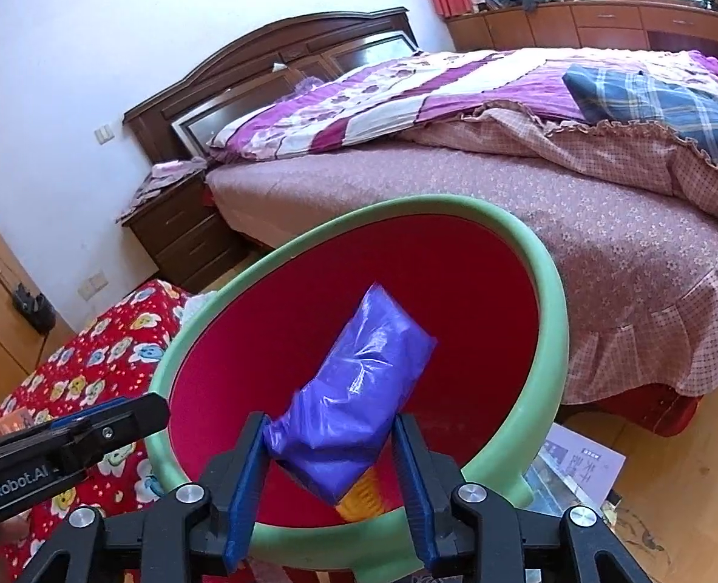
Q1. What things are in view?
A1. A gripper holding a shiny purple item, a red container with a green rim, a bed with covers, a nightstand, a red floral cloth and some papers.

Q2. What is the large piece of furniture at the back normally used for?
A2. sleeping on

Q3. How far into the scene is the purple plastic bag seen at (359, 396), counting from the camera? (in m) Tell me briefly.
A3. Measured from the camera, the purple plastic bag seen at (359, 396) is 0.111 m away.

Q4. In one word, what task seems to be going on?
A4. tidying

